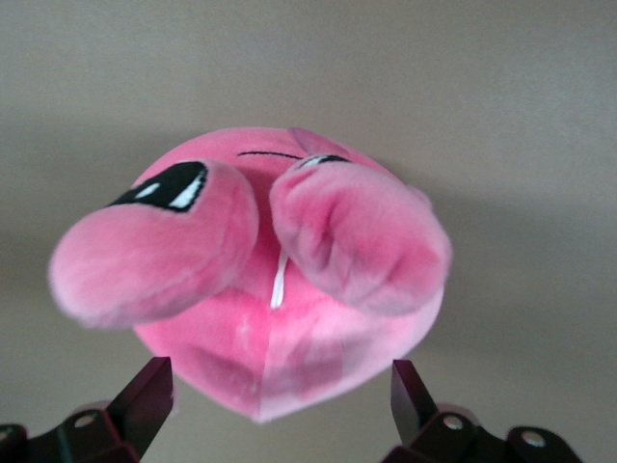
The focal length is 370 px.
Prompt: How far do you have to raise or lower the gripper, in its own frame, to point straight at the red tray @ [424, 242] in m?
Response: I can't spot any red tray.

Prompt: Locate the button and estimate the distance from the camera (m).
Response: This photo doesn't show any button.

